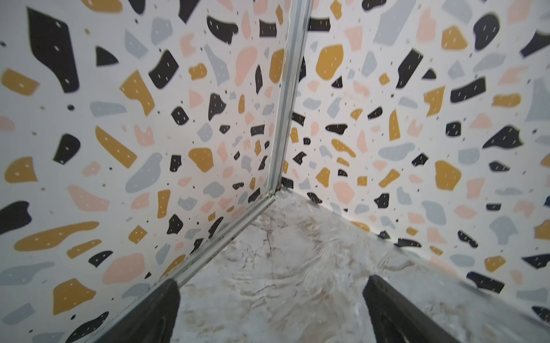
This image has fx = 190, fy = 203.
- Point (296,231) — depth in centimeters? Round it. Tell me briefly.
- Around 46 centimetres.
- What's the range from the camera to point (91,310) in centimeters? Round it. Tell me briefly.
- It's 29 centimetres away.
- Is point (48,135) nearer to the camera than point (195,218), or the other way round? Tell me briefly.
- That's point (48,135).
- Can you tell if point (283,85) is closer to the camera than point (323,24)? Return a boolean.
- false
- Please tell me the depth of point (104,179) as seen from the camera. (in centimeters) Round it. Tell me briefly.
- I'd say 24 centimetres.
- Find the distance between point (195,218) and point (296,231). (in centimeters) Round it. Tell me briefly.
- My estimate is 23 centimetres.
- So how far is point (91,310) from point (283,85) in centimeters? Round it. Tell me briefly.
- 52 centimetres
